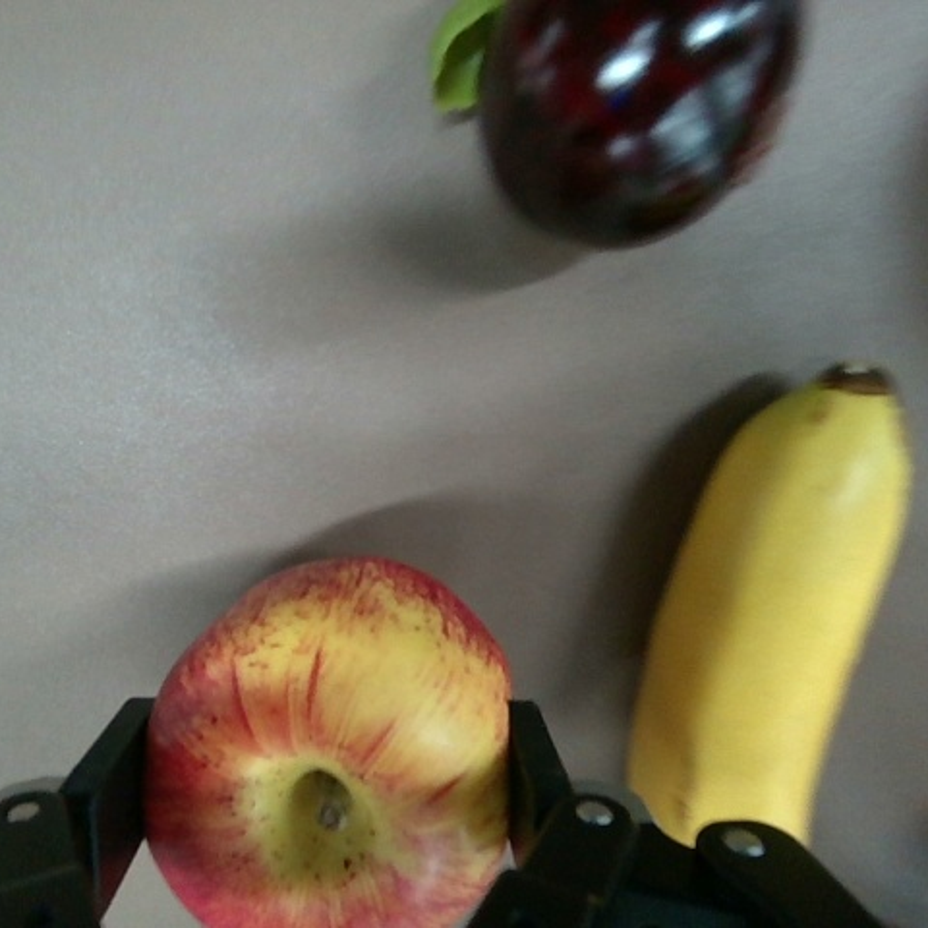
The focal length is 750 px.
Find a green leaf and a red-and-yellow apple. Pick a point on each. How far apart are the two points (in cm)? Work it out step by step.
Green leaf: at (463, 58), depth: about 14.7 cm
Red-and-yellow apple: at (333, 677), depth: about 12.2 cm
Difference across the image: about 11.7 cm
Depth difference = 14.7 - 12.2 = 2.5 cm
Straight-line distance = sqrt(difference across the image^2 + depth difference^2) = sqrt(11.7^2 + 2.5^2) = 12.0 cm
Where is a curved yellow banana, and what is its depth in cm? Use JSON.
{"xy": [778, 617], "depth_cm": 15.7}
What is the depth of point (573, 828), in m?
0.107
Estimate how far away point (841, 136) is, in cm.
17.1
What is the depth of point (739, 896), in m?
0.097
